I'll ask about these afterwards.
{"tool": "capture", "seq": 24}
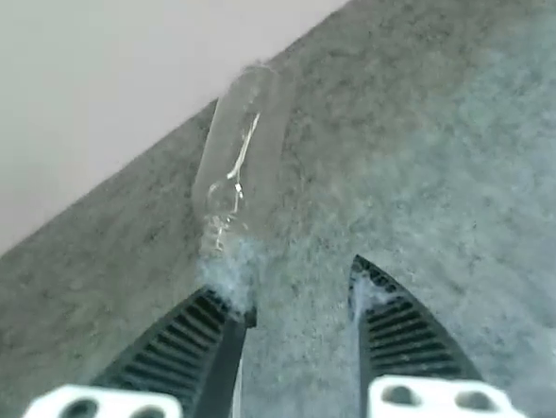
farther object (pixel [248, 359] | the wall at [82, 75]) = wall at [82, 75]
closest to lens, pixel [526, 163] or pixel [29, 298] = pixel [526, 163]
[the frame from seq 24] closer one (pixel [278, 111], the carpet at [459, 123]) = carpet at [459, 123]
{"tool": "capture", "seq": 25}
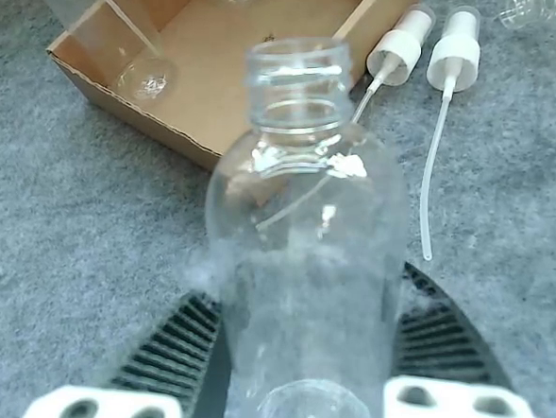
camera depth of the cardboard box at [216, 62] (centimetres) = 26.2
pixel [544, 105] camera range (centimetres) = 20.2
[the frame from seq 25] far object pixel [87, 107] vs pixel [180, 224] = pixel [87, 107]
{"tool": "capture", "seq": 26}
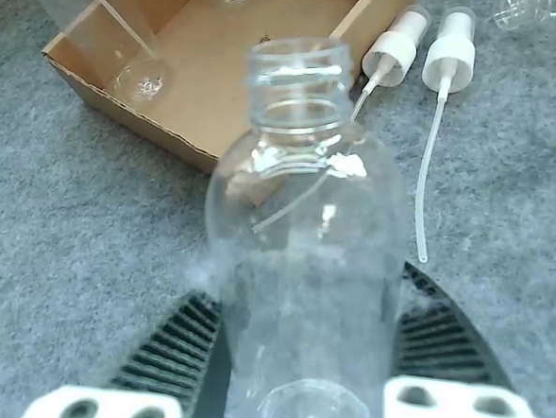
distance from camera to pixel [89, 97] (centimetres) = 24.8
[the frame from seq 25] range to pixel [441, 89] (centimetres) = 21.6
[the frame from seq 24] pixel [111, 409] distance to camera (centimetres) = 7.5
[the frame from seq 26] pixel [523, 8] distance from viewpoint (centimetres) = 22.6
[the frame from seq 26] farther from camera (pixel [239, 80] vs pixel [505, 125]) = pixel [239, 80]
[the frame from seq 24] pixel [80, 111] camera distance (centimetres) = 24.9
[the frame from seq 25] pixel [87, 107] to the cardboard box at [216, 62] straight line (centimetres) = 8.8
